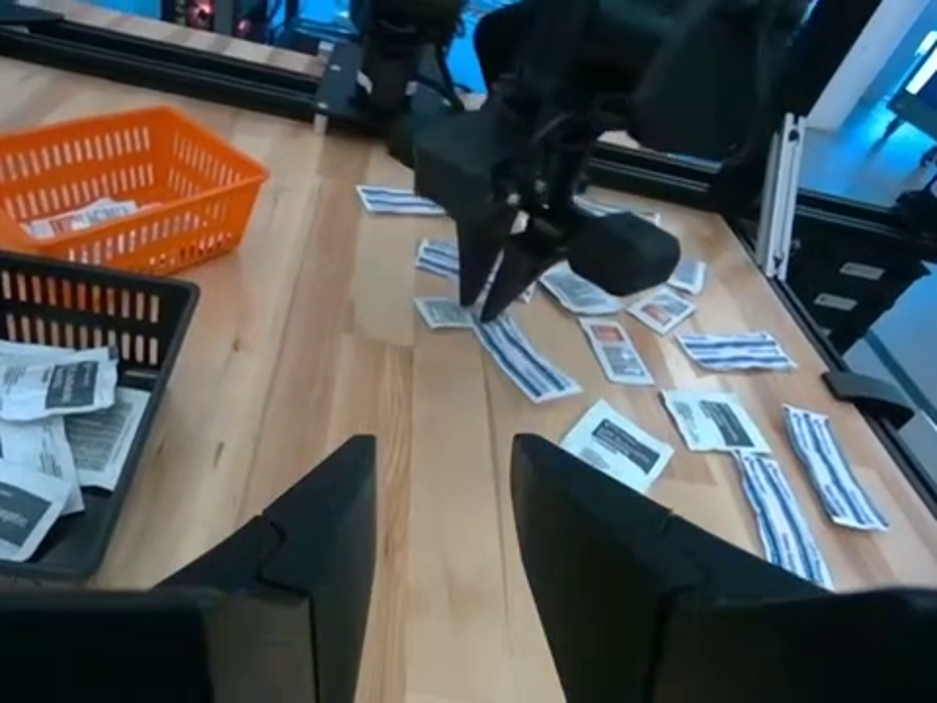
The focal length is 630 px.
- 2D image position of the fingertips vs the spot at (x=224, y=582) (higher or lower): higher
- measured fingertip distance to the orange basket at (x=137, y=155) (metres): 0.407
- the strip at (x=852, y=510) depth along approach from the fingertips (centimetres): 21.3
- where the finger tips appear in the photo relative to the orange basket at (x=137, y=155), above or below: below
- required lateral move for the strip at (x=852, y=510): right
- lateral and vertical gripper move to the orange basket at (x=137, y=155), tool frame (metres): left: 0.187 and up: 0.038
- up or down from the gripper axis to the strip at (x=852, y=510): down
